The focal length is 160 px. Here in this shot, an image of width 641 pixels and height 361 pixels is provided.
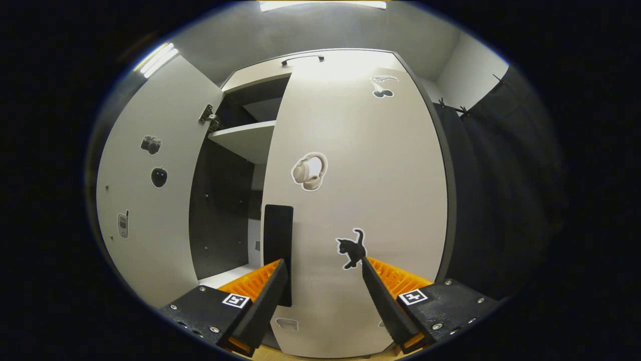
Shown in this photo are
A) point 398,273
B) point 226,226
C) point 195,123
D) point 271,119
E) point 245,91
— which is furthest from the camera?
point 271,119

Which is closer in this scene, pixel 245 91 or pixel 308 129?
pixel 308 129

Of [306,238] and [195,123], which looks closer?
[306,238]

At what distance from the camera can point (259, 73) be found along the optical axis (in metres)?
0.321

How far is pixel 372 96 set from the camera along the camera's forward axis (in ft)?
0.746

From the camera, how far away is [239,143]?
1.260 feet

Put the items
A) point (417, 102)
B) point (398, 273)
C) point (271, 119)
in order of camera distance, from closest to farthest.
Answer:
point (398, 273) < point (417, 102) < point (271, 119)

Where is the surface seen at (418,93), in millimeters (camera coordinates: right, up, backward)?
(185, 196, -217)

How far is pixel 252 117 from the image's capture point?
19.68 inches

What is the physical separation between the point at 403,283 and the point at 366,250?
0.293ft

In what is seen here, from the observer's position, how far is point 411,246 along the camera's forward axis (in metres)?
0.166

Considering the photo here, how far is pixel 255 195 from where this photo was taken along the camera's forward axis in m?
0.569

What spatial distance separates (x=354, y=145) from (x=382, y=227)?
0.413 ft

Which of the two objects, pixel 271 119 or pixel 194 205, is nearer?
pixel 194 205

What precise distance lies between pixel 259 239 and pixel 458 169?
97.1cm

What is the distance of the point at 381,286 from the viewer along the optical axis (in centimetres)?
8.9

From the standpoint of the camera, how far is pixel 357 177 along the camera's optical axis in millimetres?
198

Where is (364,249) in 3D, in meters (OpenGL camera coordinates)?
(0.053, -0.090, -0.175)

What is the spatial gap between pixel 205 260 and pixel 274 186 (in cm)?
36.2

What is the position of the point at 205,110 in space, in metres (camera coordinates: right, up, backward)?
(-0.291, 0.210, -0.282)

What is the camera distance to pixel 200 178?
0.319 meters

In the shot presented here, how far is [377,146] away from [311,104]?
137 mm

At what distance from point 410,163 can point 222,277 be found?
571mm
